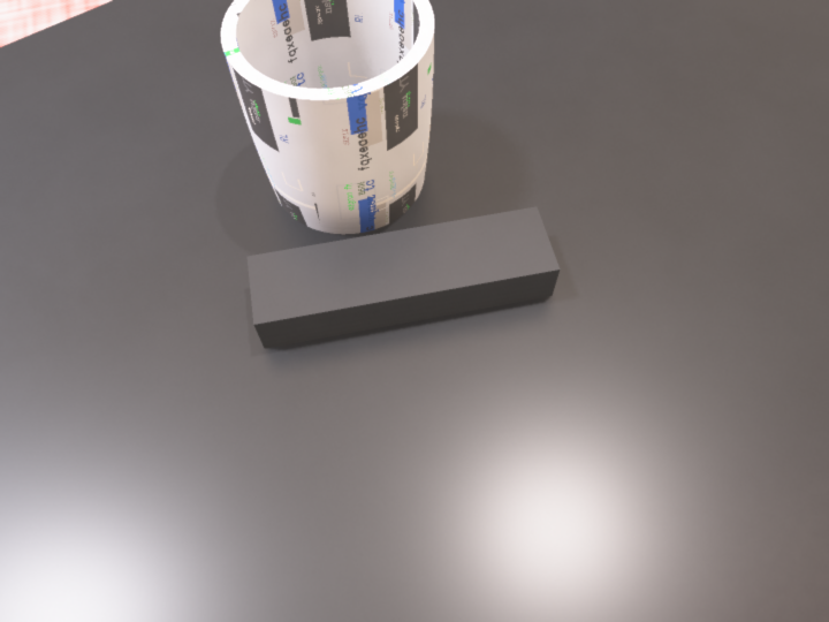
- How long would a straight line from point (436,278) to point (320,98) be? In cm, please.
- 7 centimetres
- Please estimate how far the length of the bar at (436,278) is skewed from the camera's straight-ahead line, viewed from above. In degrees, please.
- 80 degrees
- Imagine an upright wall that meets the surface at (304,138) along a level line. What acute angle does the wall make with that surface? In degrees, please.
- 1 degree
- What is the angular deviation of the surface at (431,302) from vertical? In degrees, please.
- 0 degrees
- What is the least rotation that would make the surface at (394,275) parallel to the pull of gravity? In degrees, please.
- 90 degrees
